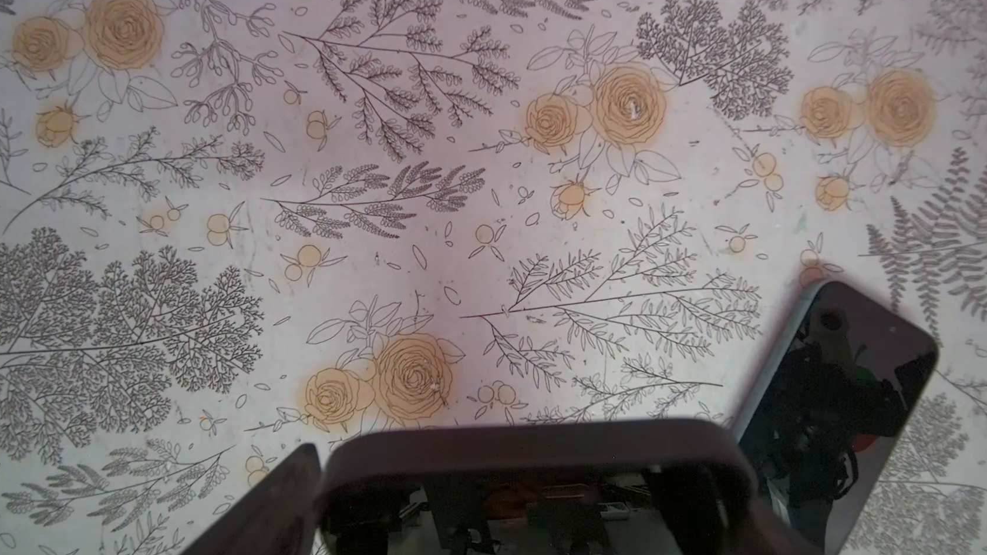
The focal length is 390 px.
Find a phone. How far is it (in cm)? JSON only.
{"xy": [853, 361], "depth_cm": 19.1}
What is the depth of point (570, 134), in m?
0.200
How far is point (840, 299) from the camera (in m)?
0.192
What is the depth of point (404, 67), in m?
0.198
